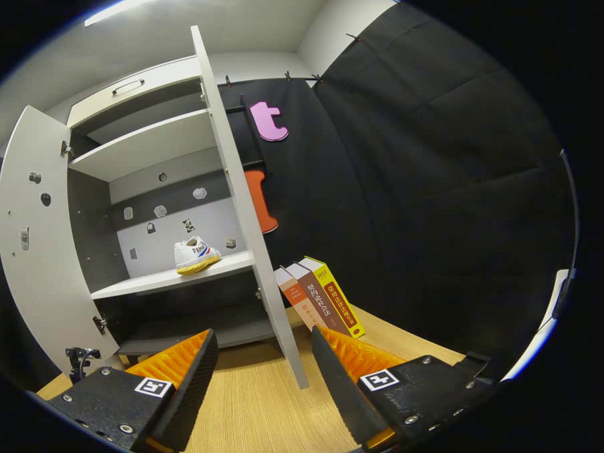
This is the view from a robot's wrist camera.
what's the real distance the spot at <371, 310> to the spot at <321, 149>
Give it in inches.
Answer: 37.3 in.
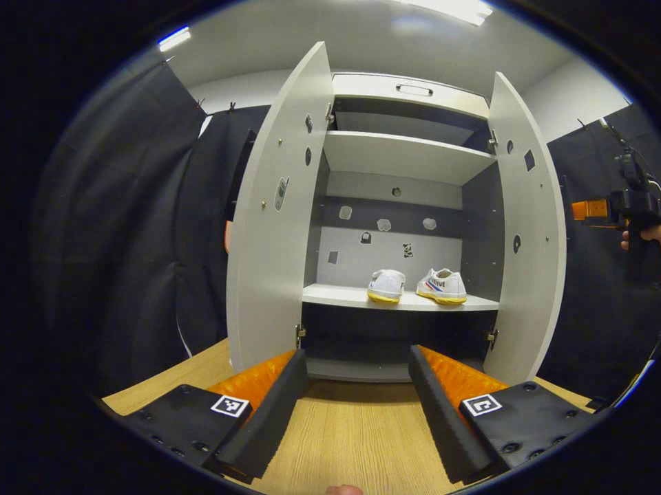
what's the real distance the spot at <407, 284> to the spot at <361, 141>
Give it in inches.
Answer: 20.9 in.
